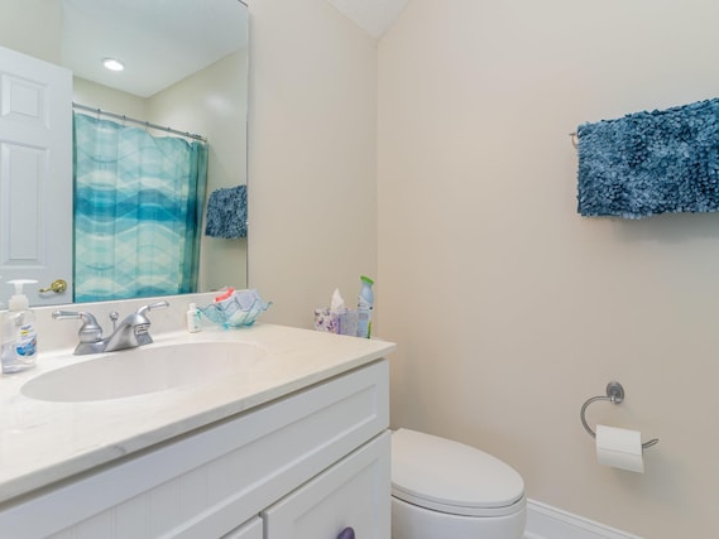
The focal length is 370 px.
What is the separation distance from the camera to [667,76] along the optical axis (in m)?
1.16

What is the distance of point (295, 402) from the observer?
2.11ft

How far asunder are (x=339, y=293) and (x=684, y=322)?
115 cm

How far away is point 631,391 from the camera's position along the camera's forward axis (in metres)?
1.23

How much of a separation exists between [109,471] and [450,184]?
1495 mm

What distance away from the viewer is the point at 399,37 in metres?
1.77

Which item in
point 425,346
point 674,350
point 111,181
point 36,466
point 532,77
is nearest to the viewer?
point 36,466

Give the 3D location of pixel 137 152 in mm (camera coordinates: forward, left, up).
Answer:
(1001, 604, 319)

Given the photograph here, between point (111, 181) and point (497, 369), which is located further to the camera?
point (497, 369)

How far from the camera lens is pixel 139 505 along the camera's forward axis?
17.4 inches

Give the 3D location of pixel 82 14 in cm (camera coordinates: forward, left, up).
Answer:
(92, 69, 63)

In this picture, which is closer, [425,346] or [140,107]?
[140,107]

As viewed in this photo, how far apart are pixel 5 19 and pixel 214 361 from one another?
0.88 m

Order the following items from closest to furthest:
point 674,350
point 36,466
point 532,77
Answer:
point 36,466 → point 674,350 → point 532,77

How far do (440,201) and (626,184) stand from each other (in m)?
0.69

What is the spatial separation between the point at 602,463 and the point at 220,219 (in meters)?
1.44

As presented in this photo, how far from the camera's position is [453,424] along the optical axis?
63.2 inches

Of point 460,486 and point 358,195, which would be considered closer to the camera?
point 460,486

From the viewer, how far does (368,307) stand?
1.45 m

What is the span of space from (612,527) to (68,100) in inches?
81.0

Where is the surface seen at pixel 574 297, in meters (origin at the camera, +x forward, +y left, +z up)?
(1.34, -0.77, -0.10)

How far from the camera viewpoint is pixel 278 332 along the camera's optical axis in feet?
3.46

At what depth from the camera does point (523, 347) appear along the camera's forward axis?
1.43m
